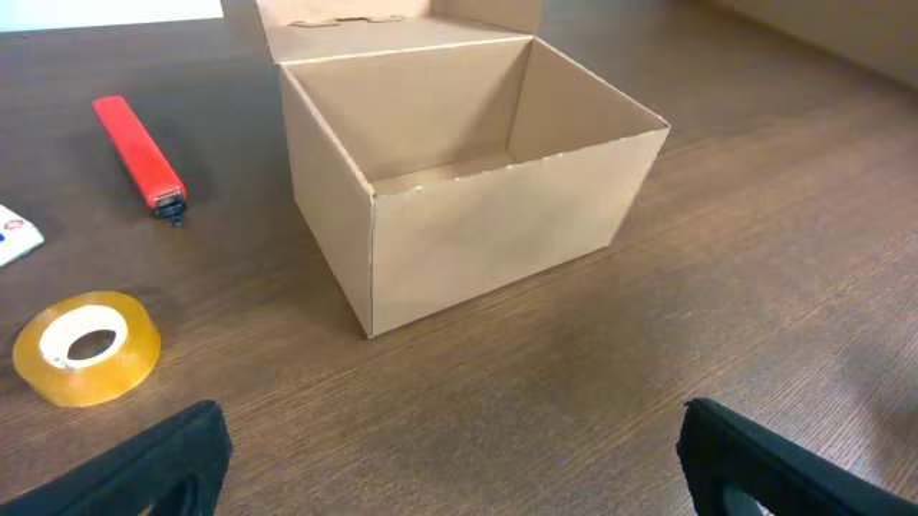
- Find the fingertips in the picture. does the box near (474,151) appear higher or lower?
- Higher.
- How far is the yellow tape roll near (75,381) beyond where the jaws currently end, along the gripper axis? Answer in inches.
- Approx. 3.6 in.
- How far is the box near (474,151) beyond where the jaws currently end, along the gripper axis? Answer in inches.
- Approx. 12.6 in.
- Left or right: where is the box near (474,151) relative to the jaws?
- Right.
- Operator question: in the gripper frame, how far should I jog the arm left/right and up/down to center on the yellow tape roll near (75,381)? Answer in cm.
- 17.3 cm left; 6.9 cm down.
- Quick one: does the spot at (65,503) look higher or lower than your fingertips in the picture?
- Lower.
